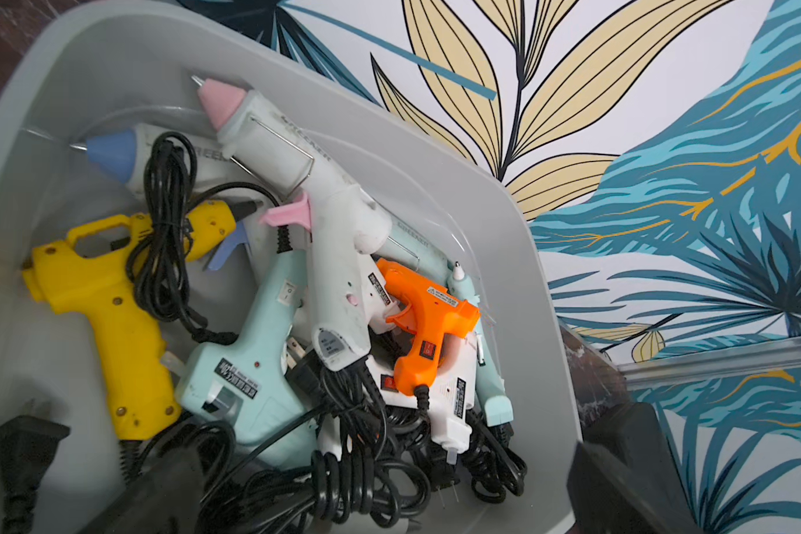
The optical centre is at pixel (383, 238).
Q1. Tell me where the pink nozzle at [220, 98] is, measured from the fingertips: x, y, z in cm, camera axes x right, y up, z backward.
A1. (-10.4, 13.4, -15.1)

